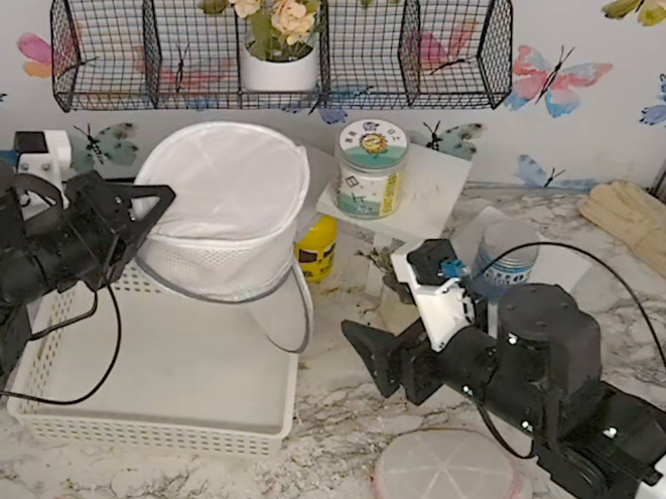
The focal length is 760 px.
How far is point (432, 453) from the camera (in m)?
0.90
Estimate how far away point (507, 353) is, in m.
0.57
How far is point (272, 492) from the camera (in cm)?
91.8
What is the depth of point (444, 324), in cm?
64.3
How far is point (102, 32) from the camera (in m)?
1.00
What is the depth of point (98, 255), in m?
0.64
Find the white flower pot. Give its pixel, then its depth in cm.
(298, 74), 92.9 cm
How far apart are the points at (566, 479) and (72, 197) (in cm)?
44.5
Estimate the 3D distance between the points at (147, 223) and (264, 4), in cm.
31.7
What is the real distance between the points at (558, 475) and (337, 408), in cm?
44.7
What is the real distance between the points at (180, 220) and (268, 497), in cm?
39.6
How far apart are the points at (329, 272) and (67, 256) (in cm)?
53.6
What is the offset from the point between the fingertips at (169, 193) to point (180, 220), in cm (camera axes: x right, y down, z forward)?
1.1, 2.6, -1.0
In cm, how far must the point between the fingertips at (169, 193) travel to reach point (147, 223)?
5.7
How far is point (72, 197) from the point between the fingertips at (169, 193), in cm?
10.5
